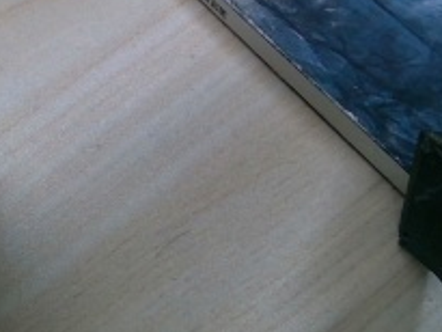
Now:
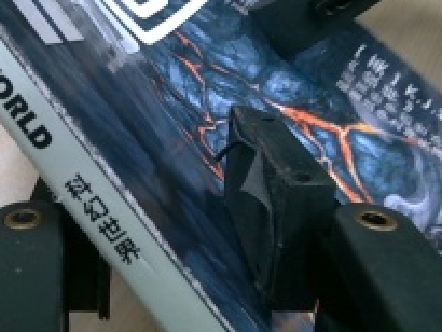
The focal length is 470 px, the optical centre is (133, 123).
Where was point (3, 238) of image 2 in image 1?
on the gripper
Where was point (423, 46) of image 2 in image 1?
out of view
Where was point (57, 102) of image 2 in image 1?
moved
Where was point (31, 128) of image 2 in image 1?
moved
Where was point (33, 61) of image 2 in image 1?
moved
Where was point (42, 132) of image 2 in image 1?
moved
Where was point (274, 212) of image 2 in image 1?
on the gripper
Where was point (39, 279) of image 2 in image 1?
on the gripper
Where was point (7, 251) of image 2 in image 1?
on the gripper
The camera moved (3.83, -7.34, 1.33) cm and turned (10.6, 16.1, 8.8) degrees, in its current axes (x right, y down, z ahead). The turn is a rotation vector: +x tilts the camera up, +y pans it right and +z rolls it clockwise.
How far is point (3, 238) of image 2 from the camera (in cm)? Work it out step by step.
Same point in image 1: it moves with the camera, so can't triangulate
Depth by eye ≈ 6.6 cm
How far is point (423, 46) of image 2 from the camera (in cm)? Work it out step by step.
Same point in image 1: out of view, so can't triangulate
Depth by eye ≈ 22.6 cm
